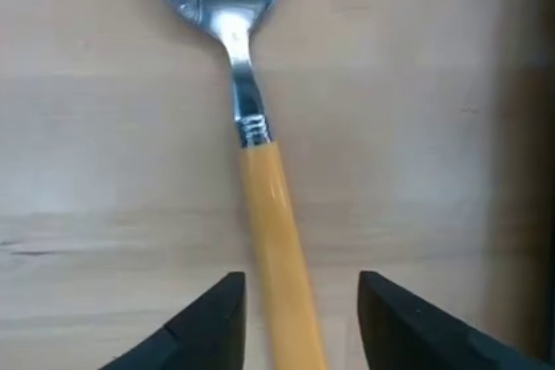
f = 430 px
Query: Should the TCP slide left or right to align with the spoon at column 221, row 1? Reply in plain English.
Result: To reach the spoon at column 221, row 1, the hand has to go left.
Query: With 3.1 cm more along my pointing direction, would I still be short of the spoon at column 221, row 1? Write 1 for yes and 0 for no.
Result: 1
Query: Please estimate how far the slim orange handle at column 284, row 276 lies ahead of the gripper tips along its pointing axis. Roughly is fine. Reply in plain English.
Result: The remaining forward travel before the fingers are even with the slim orange handle at column 284, row 276 is 0.04 m.
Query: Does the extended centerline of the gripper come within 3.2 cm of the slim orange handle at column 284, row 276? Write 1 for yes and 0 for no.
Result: 1
